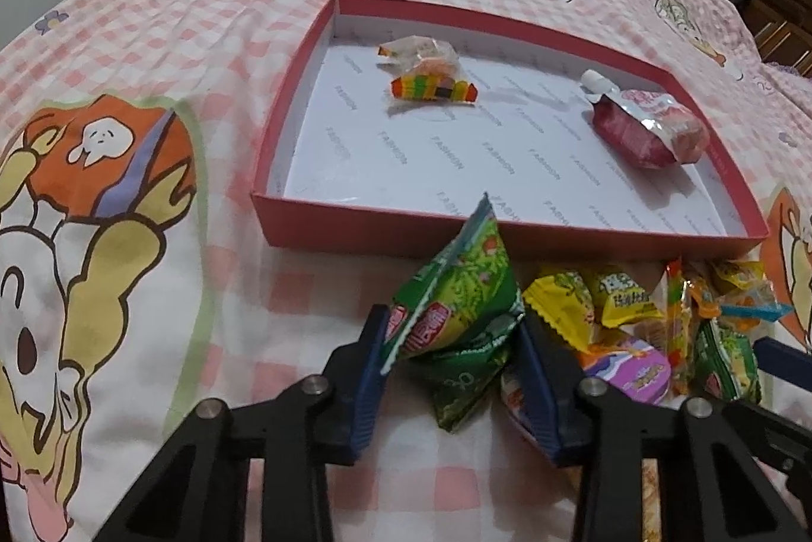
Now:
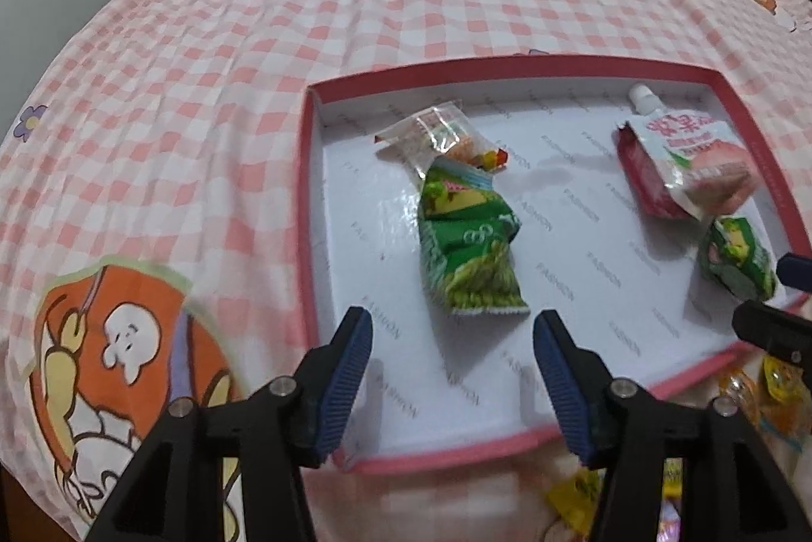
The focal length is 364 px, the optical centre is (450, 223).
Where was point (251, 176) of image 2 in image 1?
[257, 48]
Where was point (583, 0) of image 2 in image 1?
[538, 16]
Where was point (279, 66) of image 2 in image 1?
[292, 3]
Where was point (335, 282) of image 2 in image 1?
[307, 110]
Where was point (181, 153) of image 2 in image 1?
[195, 43]
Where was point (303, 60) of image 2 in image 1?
[311, 5]
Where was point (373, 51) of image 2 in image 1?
hidden
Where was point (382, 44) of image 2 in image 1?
hidden
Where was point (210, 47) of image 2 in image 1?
out of view
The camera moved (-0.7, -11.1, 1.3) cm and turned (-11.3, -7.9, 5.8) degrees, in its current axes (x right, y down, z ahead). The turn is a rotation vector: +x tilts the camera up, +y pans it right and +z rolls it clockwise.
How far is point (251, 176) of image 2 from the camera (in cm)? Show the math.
Same point in image 1: (257, 48)
Lens distortion: too large to triangulate
Depth by eye: about 16.6 cm
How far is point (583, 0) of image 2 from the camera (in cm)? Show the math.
Same point in image 1: (538, 16)
Lens distortion: too large to triangulate
Depth by eye: about 29.8 cm
